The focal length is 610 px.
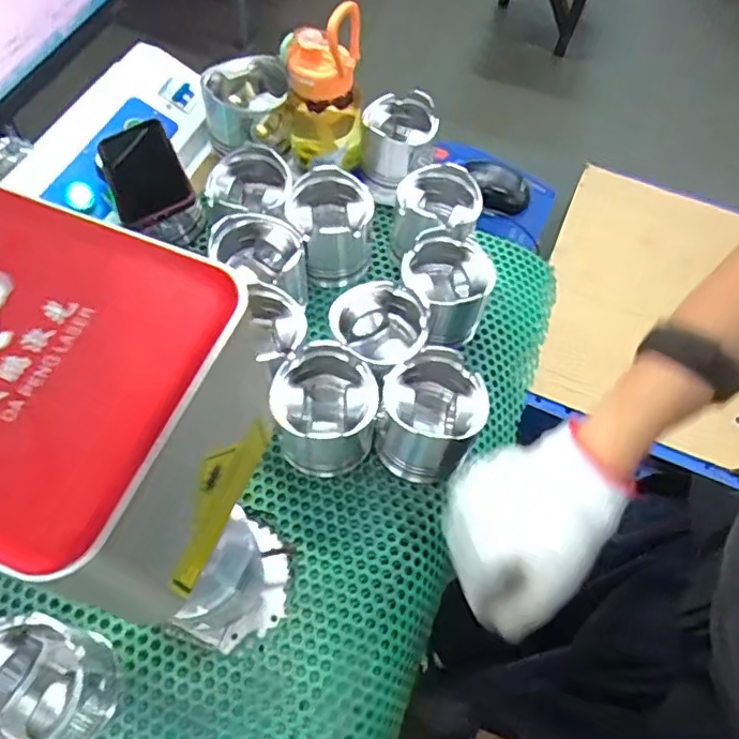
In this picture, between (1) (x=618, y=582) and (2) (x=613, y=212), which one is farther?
(2) (x=613, y=212)

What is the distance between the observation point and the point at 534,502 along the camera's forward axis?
0.397 meters

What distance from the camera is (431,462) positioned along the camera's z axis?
0.549 meters

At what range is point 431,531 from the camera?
567 millimetres

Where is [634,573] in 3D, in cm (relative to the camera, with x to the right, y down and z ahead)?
(20.5, 15.8, 47.6)

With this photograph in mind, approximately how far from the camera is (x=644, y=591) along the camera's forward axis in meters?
0.448

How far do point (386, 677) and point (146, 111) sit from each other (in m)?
0.717

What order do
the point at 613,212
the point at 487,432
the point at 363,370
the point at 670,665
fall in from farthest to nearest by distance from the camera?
the point at 613,212, the point at 487,432, the point at 363,370, the point at 670,665

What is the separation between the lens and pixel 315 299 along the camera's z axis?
2.259 ft

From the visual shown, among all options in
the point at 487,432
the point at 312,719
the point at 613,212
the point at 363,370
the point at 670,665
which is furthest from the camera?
the point at 613,212

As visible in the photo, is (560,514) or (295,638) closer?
(560,514)

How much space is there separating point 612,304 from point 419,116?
926 millimetres

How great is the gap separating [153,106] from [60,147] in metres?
0.179

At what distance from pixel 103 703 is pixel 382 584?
0.778ft

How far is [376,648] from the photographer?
51.0 centimetres

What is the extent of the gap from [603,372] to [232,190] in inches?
50.02

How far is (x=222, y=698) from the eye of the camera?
19.06 inches

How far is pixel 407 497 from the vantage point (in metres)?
0.575

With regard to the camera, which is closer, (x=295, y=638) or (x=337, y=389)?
(x=295, y=638)

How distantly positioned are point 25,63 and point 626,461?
1.784 ft

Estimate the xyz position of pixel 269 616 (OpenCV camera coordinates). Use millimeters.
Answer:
(-86, 212, 527)

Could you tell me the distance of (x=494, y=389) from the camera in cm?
66.4

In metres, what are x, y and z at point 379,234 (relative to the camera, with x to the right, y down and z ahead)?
(0.012, -0.166, 0.751)
